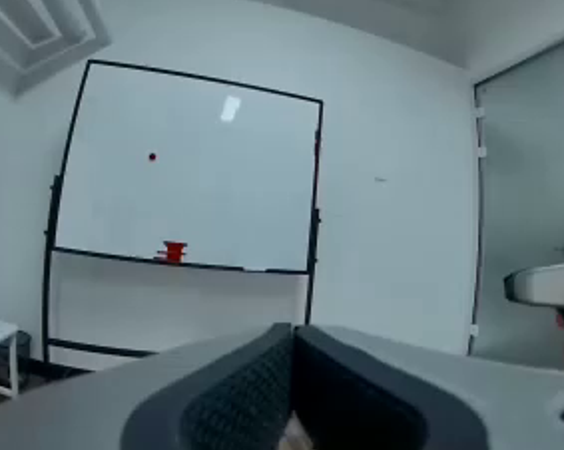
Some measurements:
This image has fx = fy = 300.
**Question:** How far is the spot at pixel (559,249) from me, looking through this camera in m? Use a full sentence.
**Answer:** The distance between the camera and the spot at pixel (559,249) comes out to 1.51 meters.

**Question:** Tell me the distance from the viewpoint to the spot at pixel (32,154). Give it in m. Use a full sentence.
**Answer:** The depth at the spot at pixel (32,154) is 1.42 meters.

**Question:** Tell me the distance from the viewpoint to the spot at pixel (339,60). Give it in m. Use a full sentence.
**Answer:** Relative to the camera, the spot at pixel (339,60) sits at a depth of 1.86 meters.

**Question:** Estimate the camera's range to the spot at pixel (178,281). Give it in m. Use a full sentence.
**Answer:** Along the camera's viewing axis, the spot at pixel (178,281) is 1.64 meters out.

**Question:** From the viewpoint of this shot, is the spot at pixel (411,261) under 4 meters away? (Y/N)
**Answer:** Y.

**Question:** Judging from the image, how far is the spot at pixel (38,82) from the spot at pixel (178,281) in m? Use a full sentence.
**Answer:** The actual distance between the spot at pixel (38,82) and the spot at pixel (178,281) is close to 1.46 meters.

